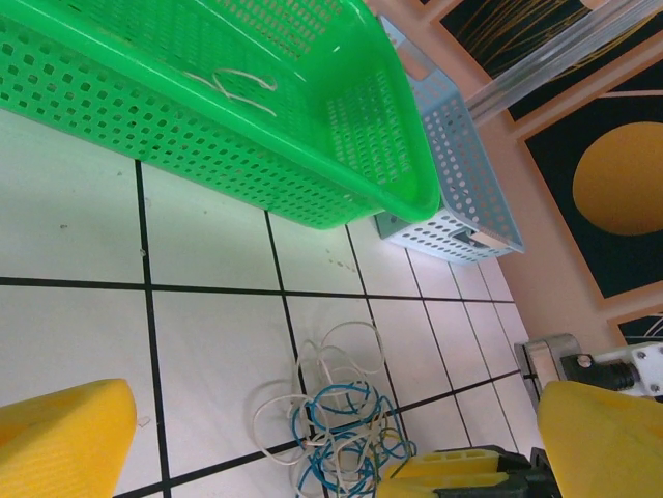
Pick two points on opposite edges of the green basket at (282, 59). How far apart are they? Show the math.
Real size: about 29.7 cm
Opposite edges: (23, 114), (418, 114)
Size in the image = 418 - 23 = 395 px
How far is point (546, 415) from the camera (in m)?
0.09
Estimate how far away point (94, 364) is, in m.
0.19
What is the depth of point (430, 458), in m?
0.23
